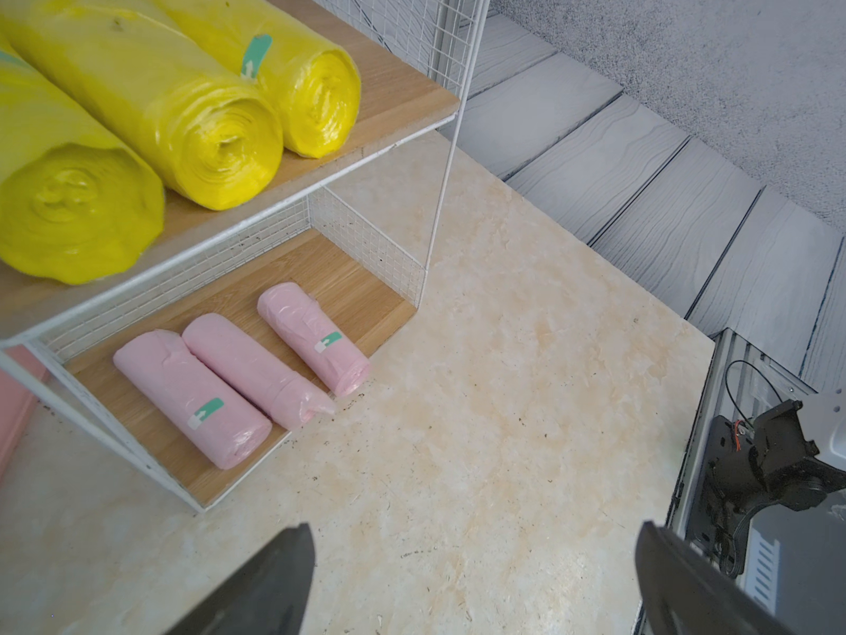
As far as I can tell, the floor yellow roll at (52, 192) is 0.118 metres from the camera.
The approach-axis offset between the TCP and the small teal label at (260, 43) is 0.148 metres.
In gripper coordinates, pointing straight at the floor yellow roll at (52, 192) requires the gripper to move up.
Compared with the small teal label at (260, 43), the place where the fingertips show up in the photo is lower.
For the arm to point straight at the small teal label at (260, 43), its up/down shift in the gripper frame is 0.128 metres up.
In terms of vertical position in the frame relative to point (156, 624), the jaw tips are further up.
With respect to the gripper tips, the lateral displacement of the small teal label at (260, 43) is 0.097 metres to the left.
